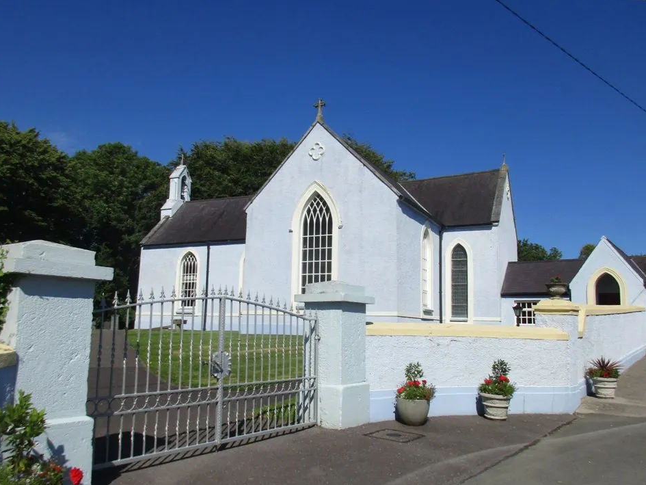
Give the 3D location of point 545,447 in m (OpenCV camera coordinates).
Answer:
(3.38, 3.11, 8.25)

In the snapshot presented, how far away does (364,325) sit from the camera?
385 inches

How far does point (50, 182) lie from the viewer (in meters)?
33.2

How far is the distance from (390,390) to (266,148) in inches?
1584

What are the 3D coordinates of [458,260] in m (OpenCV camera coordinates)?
(6.20, 0.84, 24.92)

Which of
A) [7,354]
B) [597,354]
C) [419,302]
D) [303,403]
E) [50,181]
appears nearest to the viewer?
[7,354]

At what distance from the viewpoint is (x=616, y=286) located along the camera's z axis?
27.8 metres

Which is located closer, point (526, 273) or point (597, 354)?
point (597, 354)

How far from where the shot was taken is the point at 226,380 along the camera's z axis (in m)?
10.2

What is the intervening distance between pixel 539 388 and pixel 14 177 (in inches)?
1207

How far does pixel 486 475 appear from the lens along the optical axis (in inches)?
268

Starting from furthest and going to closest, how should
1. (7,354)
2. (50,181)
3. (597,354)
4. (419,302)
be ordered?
(50,181) → (419,302) → (597,354) → (7,354)

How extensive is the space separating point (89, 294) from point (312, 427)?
470 cm

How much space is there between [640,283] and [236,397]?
69.7 ft

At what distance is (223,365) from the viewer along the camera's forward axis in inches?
295

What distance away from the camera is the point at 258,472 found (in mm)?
6620

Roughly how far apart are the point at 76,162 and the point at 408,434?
3985cm

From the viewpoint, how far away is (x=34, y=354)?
5.28 m

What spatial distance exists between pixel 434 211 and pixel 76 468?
22.9 meters

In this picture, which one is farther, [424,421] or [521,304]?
[521,304]

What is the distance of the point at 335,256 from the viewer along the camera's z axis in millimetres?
21470

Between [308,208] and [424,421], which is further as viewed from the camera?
[308,208]

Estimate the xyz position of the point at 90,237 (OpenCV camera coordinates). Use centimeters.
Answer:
(-1964, -41, 4583)
